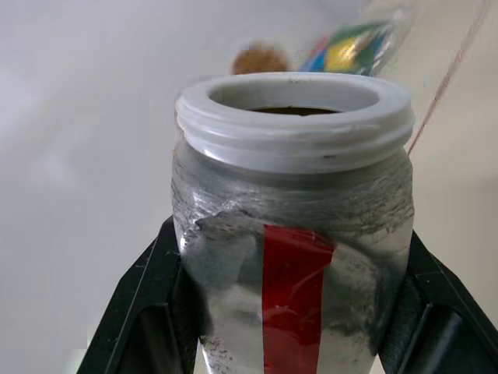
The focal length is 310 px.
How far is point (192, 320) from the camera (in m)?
0.07
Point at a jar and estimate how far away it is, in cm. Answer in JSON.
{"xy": [292, 206], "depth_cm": 5.4}
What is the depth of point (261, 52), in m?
0.36
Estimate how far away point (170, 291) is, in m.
0.06
